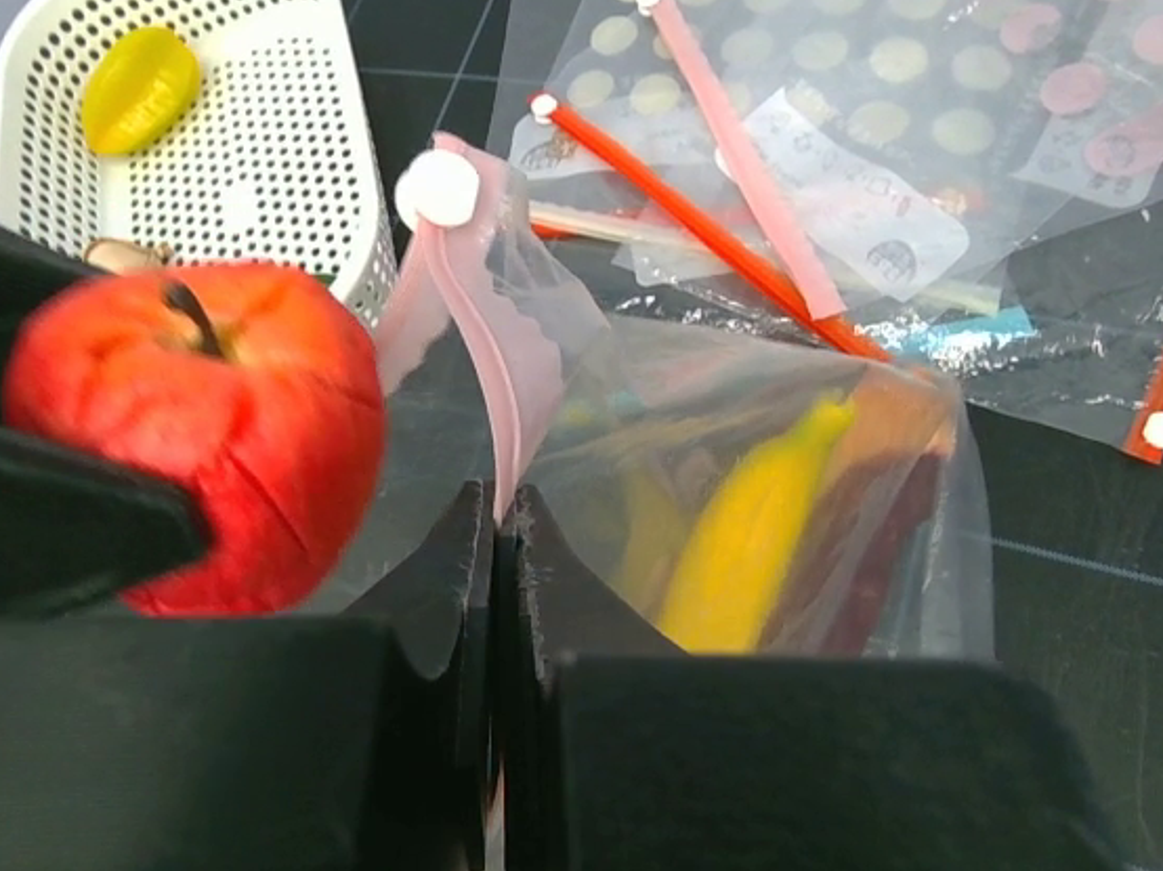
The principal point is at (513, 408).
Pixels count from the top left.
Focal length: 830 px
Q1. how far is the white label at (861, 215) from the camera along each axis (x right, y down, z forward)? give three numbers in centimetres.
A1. (17.3, -9.6, 40.6)

